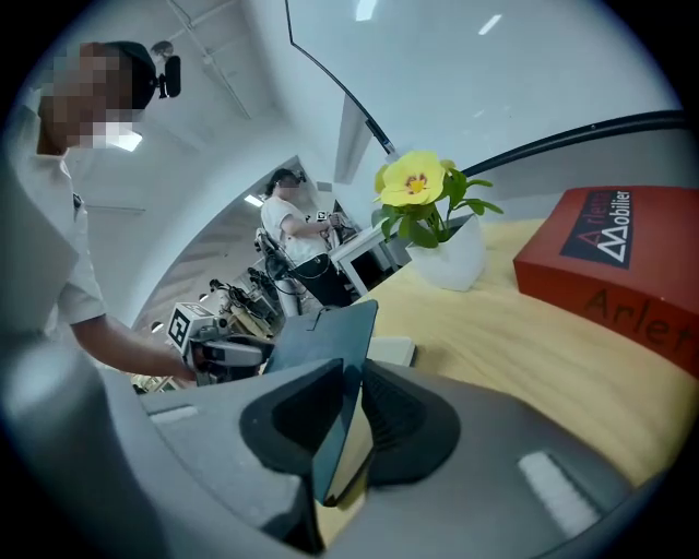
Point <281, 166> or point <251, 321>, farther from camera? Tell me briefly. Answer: Of point <281, 166> and point <251, 321>, the one farther from the camera is point <251, 321>.
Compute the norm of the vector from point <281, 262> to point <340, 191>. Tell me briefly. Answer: Taking depth into account, point <281, 262> and point <340, 191> are 155 centimetres apart.
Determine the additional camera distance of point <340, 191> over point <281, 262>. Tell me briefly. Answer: From the viewpoint, point <340, 191> is farther than point <281, 262> by approximately 99 centimetres.
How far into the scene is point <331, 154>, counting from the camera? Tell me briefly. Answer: From the viewpoint of this photo, point <331, 154> is 140 centimetres away.
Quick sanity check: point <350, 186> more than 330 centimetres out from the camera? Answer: nope
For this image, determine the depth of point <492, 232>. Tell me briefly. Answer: The depth of point <492, 232> is 22 centimetres.
